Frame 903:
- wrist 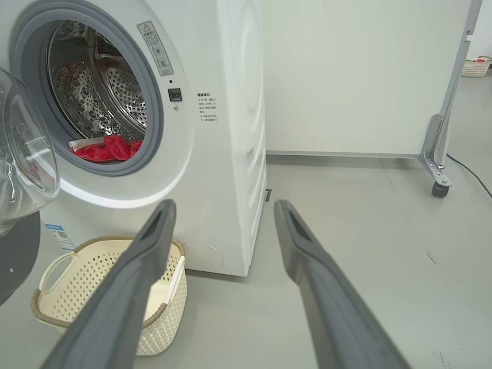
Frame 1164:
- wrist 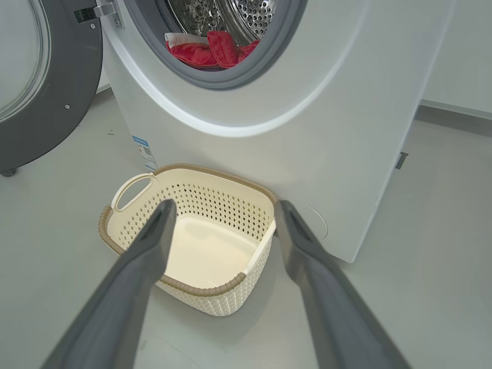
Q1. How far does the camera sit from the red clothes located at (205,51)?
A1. 0.44 m

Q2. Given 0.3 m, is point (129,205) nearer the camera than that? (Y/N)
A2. N

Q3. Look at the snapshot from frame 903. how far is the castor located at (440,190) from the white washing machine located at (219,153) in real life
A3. 0.76 m

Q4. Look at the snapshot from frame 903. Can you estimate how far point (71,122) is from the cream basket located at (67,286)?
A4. 0.38 m

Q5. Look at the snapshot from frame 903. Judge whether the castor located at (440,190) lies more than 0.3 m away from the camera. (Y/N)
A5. Y

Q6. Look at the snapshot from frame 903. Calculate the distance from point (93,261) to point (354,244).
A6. 0.66 m

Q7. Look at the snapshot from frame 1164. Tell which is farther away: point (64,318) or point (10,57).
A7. point (64,318)

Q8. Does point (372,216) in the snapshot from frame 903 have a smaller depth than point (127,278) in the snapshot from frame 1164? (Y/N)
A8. N

